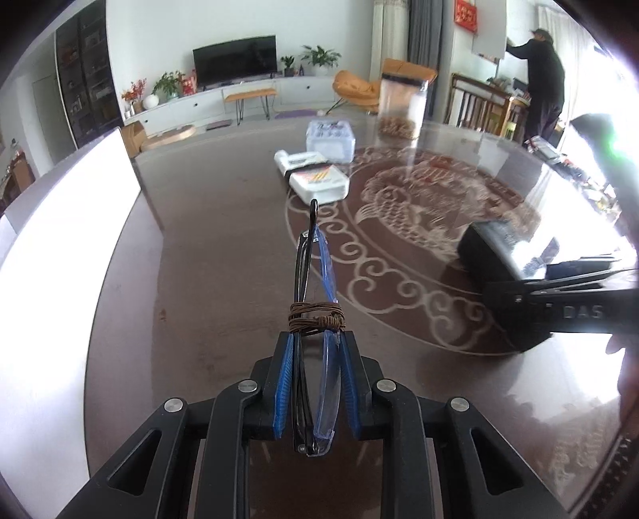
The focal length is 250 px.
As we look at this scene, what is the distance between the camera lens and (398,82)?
0.959 feet

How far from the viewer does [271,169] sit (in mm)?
278

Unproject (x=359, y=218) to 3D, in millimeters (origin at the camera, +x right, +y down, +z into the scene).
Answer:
(42, -52, 213)

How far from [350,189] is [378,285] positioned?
0.412 feet

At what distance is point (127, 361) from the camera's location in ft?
0.417

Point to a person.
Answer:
(543, 80)

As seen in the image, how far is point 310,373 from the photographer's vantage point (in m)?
0.118

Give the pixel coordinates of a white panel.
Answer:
[60, 248]

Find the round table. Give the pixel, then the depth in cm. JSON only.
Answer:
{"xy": [208, 248], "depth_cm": 19.3}

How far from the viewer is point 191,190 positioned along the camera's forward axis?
10.13 inches

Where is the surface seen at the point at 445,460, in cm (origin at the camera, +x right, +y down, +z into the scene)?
(4.0, 5.6, 5.1)

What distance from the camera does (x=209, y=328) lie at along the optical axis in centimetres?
14.7

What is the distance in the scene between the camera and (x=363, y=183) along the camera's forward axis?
0.252 metres

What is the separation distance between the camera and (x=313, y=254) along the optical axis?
0.558ft

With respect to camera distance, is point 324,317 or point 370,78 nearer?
point 324,317

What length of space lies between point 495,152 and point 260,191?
533mm

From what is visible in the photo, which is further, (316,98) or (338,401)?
(316,98)

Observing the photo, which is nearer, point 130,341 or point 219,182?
point 130,341

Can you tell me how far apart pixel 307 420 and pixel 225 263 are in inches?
5.15

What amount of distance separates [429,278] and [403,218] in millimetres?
71
